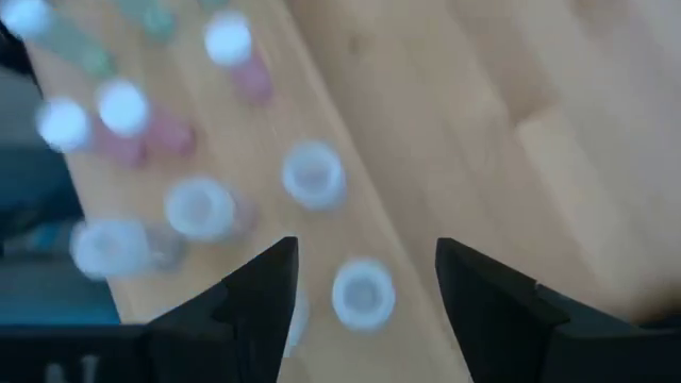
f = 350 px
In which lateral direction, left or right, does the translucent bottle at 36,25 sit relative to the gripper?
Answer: Left
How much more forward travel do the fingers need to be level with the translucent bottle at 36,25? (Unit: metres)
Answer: Approx. 0.127 meters
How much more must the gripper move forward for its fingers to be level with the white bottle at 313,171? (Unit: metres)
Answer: Approx. 0.079 meters
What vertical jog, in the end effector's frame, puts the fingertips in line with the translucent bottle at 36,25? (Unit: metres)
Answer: Up by 0.077 meters
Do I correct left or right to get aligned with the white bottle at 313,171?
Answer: Left
